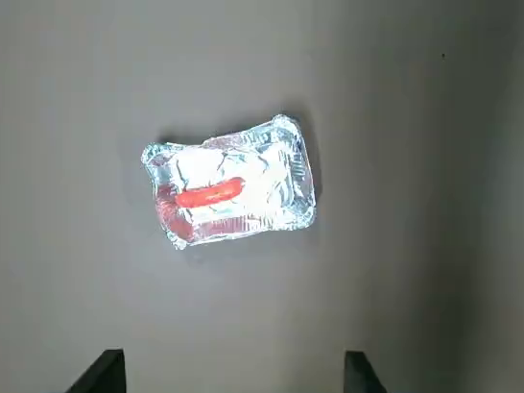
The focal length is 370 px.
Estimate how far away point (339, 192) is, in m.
0.562
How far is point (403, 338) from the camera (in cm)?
62.7
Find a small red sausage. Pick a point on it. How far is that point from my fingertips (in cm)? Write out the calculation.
Where the fingertips would meet: at (237, 356), depth ≈ 15.6 cm
Small red sausage: at (224, 191), depth ≈ 55.6 cm
Forward = object depth − fingertip depth = 55.6 − 15.6 = 40.0 cm
Right of the fingertips ≈ -4.1 cm
Down from the fingertips ≈ -11.6 cm
Straight-line distance = √(forward² + right² + down²) = √(40.0² + (-4.1)² + (-11.6)²) = 41.8 cm
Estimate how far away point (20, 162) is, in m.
0.559
